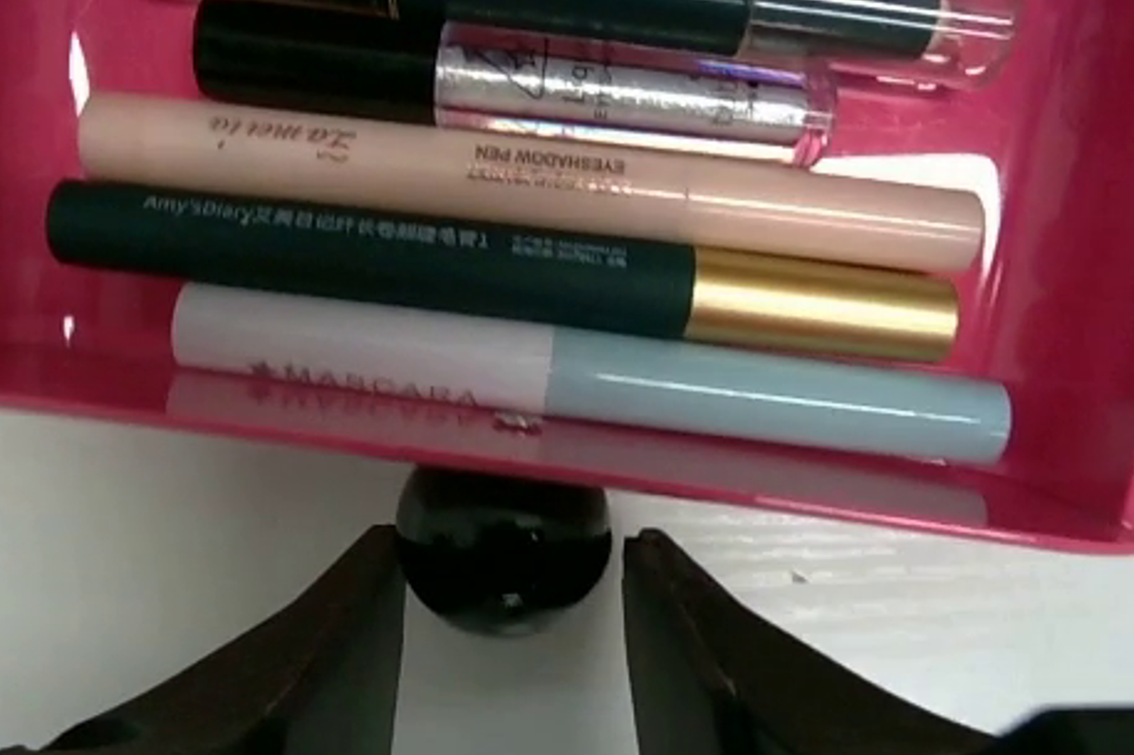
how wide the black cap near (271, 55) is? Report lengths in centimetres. 1.4cm
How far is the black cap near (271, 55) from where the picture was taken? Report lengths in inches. 5.3in
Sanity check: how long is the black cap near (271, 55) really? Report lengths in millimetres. 34mm
